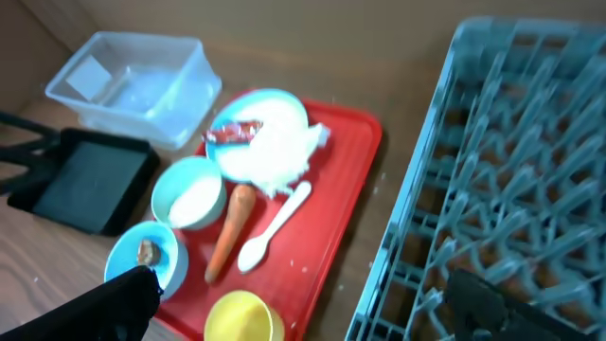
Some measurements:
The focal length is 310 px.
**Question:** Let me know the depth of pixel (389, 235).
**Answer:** Maybe 31.7 cm.

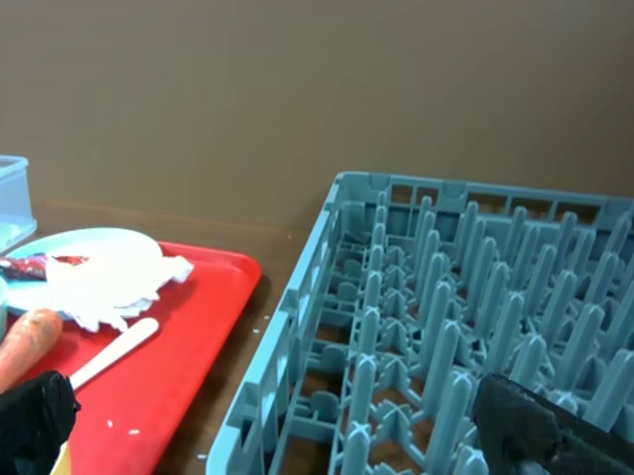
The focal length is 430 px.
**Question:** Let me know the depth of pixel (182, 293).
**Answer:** Maybe 45.6 cm.

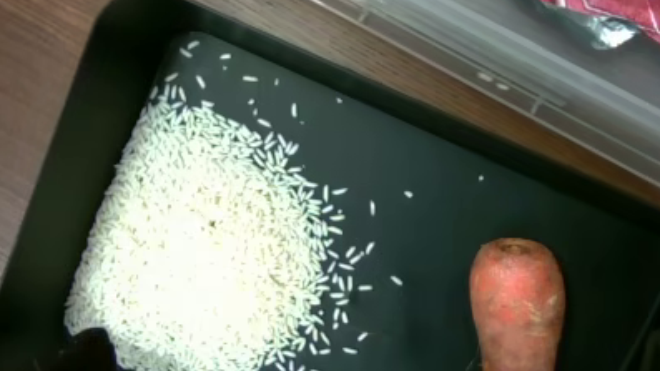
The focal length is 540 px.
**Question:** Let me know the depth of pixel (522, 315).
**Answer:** Maybe 20.0 cm.

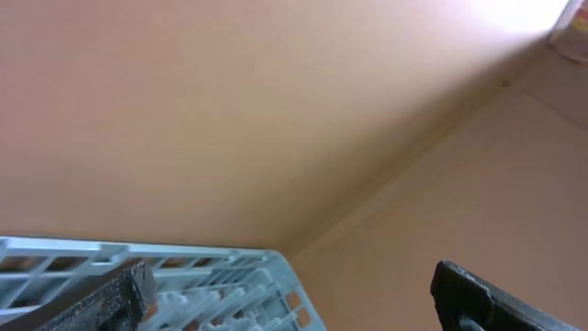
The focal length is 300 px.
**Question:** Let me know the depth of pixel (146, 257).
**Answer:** Maybe 32.0 cm.

